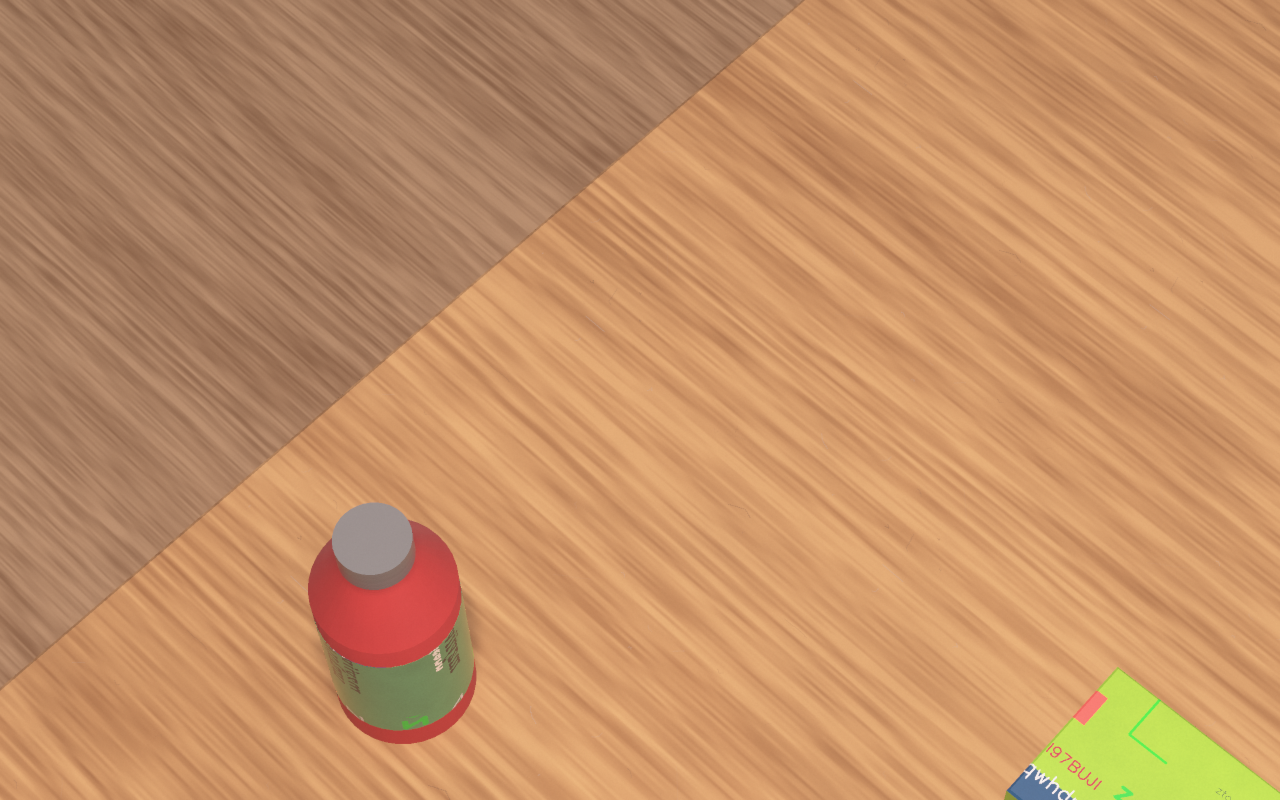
### The bottle @ (393, 625) to the spot at pixel (397, 658), how far?
About 0.017 metres

### Camera distance of the bottle @ (393, 625)?
About 1.022 metres

### I'd like the distance from the camera to the spot at pixel (568, 233).
About 1.225 metres

### depth from camera for the spot at pixel (397, 658)
About 1.033 metres

### Taking depth into account, what's the distance between the spot at pixel (283, 781) and the spot at pixel (586, 542)?
About 0.162 metres

### i need the depth for the spot at pixel (421, 488)
About 1.164 metres

